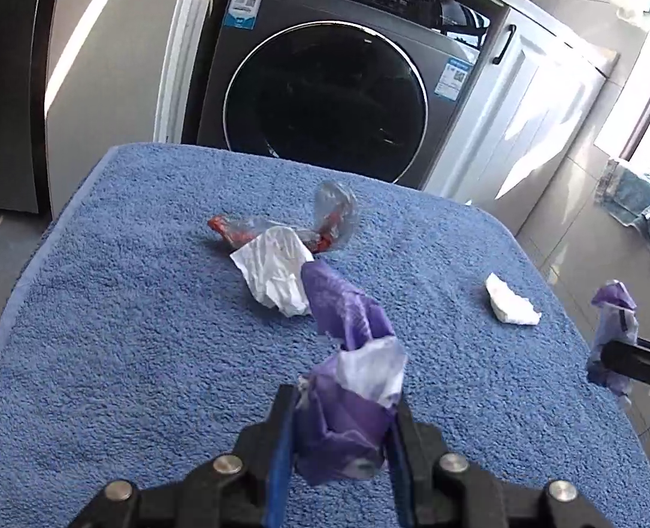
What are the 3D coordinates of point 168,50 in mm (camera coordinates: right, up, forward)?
(-331, 457, 631)

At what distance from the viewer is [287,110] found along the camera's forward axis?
2.619 ft

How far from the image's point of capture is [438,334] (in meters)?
0.30

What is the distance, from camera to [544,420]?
257mm

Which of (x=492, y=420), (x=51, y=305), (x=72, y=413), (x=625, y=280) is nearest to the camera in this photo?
(x=72, y=413)

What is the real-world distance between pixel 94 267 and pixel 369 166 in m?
0.76

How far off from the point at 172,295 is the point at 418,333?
19.8 cm

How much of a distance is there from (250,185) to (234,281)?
6.24 inches

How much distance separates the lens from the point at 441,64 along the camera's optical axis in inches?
29.62

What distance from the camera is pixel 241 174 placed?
0.41m

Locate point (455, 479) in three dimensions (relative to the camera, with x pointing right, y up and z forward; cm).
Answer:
(2.9, -4.8, 6.9)

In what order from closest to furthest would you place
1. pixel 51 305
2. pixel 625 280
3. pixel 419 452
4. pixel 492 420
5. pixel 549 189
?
1. pixel 419 452
2. pixel 51 305
3. pixel 492 420
4. pixel 625 280
5. pixel 549 189

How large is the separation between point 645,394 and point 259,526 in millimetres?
924

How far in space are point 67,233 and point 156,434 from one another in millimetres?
202

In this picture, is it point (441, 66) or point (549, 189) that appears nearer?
point (441, 66)

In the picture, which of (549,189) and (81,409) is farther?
(549,189)

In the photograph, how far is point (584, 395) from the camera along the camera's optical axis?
0.971ft

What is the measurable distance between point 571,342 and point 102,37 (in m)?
1.00

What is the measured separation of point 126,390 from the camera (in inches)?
7.25

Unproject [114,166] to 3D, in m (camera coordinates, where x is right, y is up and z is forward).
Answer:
(-0.237, 0.115, 0.357)

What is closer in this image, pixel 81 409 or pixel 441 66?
pixel 81 409

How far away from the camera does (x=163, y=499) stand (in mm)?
67

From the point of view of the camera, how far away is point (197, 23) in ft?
2.24
